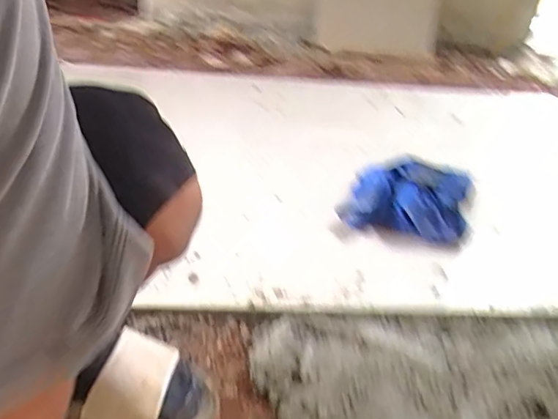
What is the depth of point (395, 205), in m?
0.874
